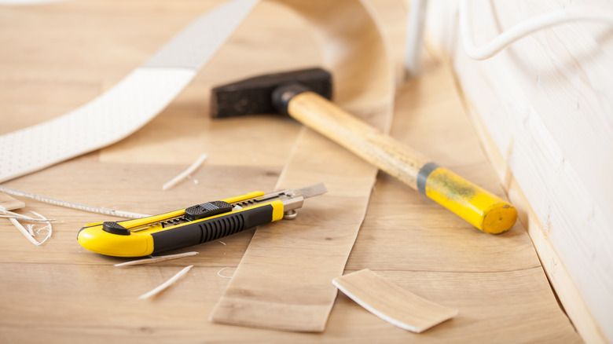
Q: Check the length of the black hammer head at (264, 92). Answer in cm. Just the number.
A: 11.0
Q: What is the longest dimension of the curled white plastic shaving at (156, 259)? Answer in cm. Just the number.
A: 5.3
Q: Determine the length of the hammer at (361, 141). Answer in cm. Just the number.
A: 26.4
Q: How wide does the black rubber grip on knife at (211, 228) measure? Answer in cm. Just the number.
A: 1.4
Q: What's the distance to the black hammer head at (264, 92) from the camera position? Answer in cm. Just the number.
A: 81.6
